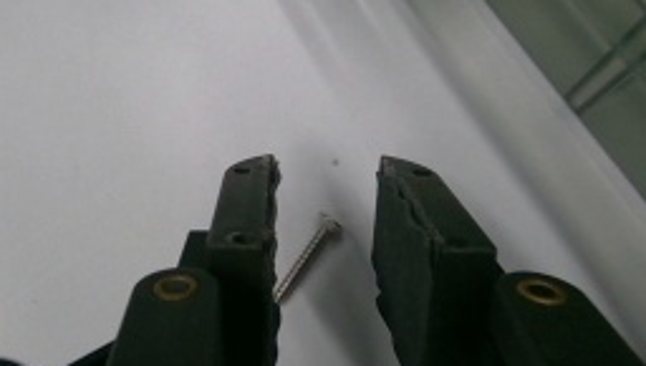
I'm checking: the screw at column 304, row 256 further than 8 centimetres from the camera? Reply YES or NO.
YES

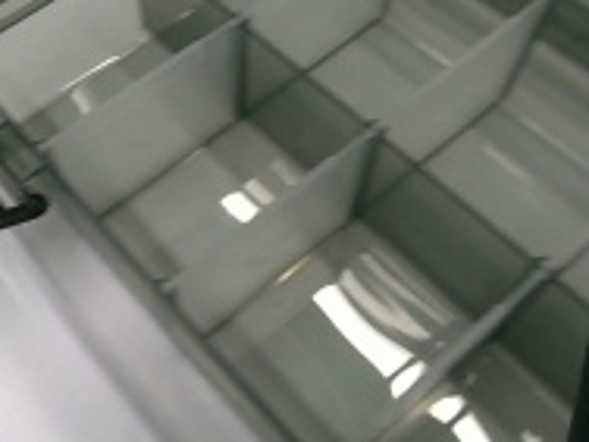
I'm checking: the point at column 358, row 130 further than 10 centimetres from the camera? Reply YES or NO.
YES

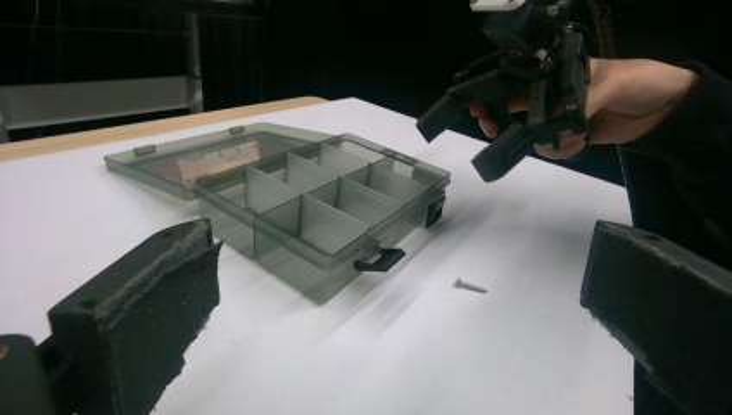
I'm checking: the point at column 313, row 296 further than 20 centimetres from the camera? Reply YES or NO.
YES

